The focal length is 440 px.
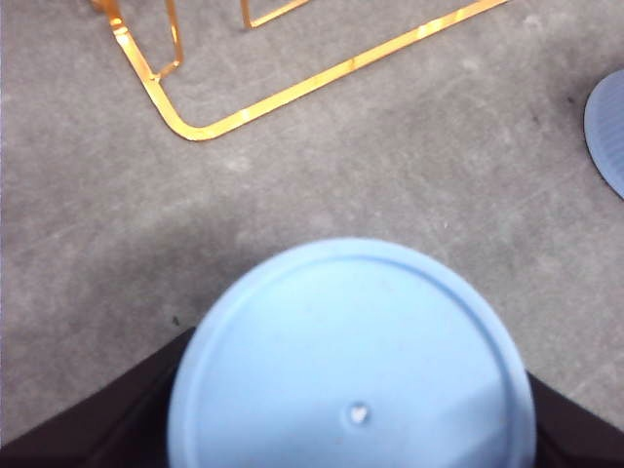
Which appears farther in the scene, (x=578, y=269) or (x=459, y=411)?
(x=578, y=269)

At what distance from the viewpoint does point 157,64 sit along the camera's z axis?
0.194 meters

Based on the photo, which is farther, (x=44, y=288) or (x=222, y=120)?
(x=222, y=120)

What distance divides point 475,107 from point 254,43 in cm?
10.9

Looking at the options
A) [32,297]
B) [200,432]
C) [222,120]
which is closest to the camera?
[200,432]

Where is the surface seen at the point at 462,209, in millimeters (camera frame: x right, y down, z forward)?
(63, -11, 202)

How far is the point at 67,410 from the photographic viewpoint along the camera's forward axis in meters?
0.070

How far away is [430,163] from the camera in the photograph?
205mm

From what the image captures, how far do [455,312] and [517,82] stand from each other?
187 mm

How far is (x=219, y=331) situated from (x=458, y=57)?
0.657 ft

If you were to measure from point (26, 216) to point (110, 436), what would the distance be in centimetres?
14.0

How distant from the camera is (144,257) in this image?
17.5 cm

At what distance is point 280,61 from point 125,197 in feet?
0.301

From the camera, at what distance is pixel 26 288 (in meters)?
0.165

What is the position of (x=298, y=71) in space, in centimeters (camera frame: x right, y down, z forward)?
(-1.2, -7.5, 20.5)

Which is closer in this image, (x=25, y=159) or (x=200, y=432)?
(x=200, y=432)

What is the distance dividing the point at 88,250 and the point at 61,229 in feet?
0.043

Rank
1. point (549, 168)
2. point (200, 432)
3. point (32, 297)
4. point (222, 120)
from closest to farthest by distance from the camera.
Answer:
point (200, 432)
point (32, 297)
point (222, 120)
point (549, 168)

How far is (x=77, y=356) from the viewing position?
6.40 inches

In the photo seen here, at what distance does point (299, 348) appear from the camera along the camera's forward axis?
0.073 m

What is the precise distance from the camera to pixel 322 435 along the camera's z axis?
7.0 cm

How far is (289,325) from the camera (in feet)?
0.244

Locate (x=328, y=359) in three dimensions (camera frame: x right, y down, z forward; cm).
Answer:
(0.1, 2.1, 7.3)
